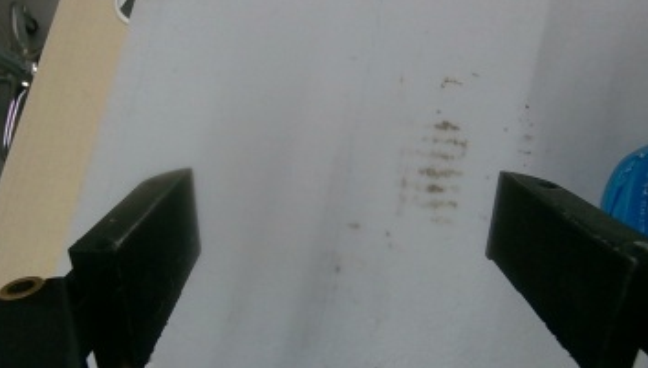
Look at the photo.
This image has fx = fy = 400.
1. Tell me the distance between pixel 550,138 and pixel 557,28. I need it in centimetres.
approximately 8.1 cm
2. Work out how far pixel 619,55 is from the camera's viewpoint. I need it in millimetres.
approximately 280 mm
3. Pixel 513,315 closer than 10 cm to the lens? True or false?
false
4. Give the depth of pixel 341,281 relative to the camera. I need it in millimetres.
approximately 273 mm
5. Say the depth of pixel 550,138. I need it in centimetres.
approximately 27.6 cm
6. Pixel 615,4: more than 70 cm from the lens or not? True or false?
false
